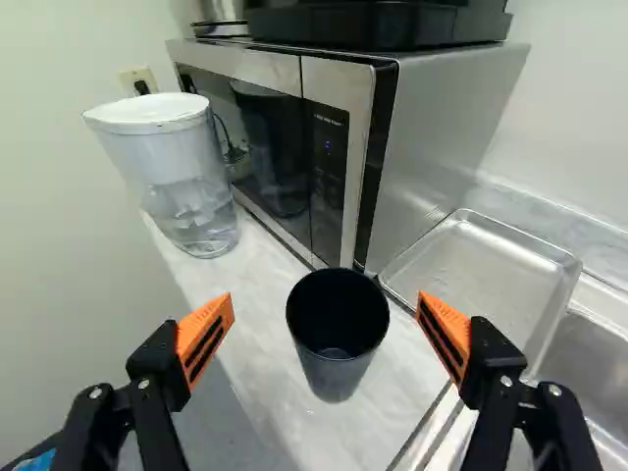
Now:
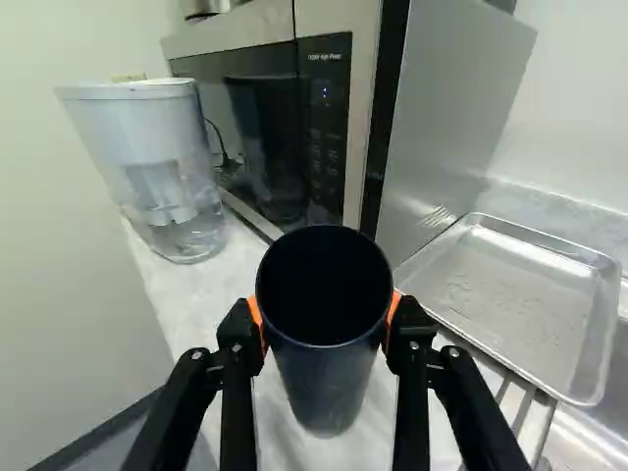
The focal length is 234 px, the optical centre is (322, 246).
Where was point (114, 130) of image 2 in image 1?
[144, 157]
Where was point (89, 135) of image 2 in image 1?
[121, 160]
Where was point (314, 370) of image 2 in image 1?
[321, 365]
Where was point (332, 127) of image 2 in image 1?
[333, 171]
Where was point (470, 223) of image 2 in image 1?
[459, 218]
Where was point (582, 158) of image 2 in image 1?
[563, 165]
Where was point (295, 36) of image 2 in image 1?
[303, 96]
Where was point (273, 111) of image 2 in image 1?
[282, 142]
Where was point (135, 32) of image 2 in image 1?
[134, 21]
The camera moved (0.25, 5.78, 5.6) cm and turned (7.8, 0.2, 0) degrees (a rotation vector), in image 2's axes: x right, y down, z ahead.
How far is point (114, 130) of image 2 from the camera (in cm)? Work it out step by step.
Same point in image 1: (144, 157)
Lens distortion: small
Corrected for the turn = (144, 157) rotated by (-7.8, -0.2, 0) degrees = (150, 192)
Parallax in y = 192 - 130 = 62 px
Pixels from centre = 192 - 246 = -54 px
Depth = (focal length * move down - pixels from centre * move ahead) / parallax = (234 * 5.78 - (-54) * 5.6) / 62 = (1352.52 - (-302.4)) / 62 = 1654.92 / 62 = 26.7 cm
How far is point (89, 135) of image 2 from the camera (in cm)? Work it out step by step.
Same point in image 1: (121, 160)
Lens distortion: too large to triangulate
Depth: about 27.2 cm
